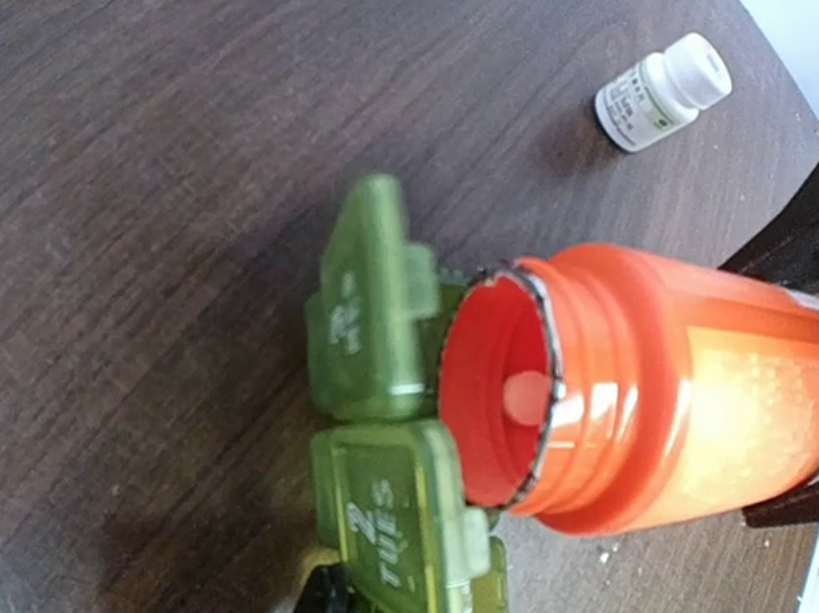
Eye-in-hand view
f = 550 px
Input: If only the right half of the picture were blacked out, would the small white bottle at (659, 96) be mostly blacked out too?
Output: Yes
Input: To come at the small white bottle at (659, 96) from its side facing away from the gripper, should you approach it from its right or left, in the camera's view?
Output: Right
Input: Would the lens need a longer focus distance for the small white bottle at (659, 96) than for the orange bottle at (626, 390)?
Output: Yes
